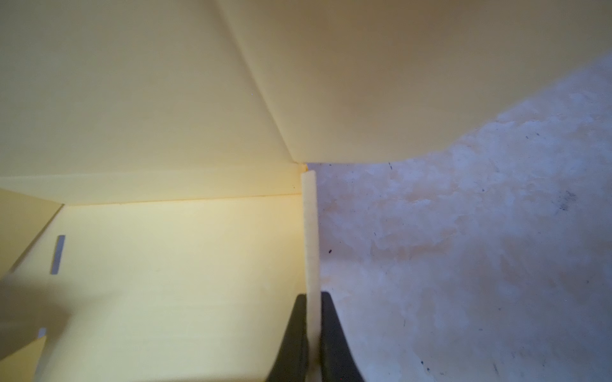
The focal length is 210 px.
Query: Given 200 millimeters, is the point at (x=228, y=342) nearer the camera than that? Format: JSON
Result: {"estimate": true}
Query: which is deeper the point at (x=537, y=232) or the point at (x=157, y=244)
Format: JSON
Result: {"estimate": "point at (x=537, y=232)"}
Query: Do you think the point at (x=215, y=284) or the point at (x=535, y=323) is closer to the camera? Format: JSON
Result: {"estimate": "point at (x=215, y=284)"}
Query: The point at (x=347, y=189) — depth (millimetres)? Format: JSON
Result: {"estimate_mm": 244}
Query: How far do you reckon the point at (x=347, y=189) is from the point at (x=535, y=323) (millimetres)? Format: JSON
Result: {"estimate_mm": 183}
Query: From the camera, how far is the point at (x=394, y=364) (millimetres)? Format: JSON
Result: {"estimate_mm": 176}
